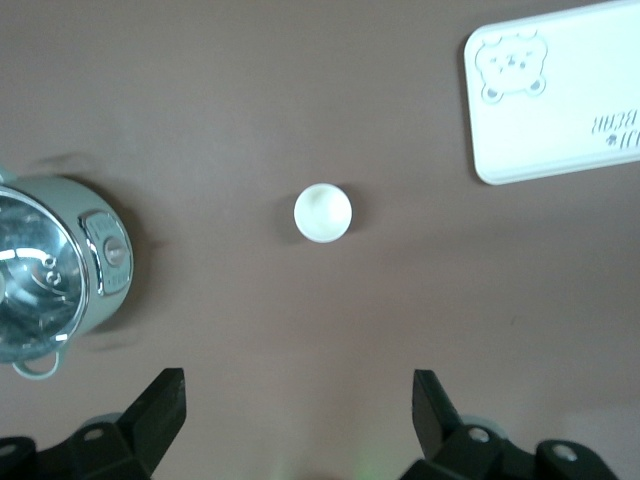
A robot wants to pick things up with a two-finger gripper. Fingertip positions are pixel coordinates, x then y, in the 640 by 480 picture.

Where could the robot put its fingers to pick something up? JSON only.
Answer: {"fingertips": [[292, 203], [353, 216]]}

